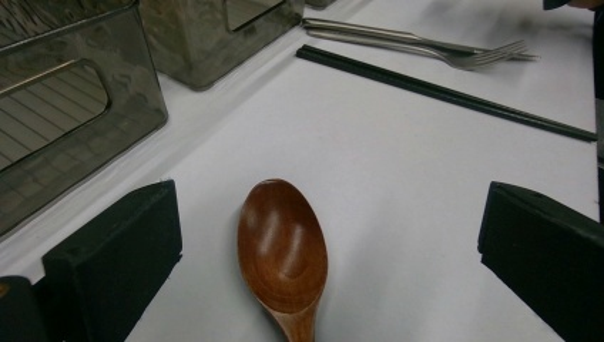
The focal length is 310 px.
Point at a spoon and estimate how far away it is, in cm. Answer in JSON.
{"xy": [282, 250], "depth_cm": 15.1}
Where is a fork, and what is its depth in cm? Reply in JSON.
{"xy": [480, 60], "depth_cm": 27.7}
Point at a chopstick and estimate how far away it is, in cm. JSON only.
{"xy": [311, 53], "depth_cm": 27.0}
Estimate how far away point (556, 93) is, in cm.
26.7
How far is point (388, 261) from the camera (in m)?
0.159
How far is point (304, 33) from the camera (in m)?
0.299
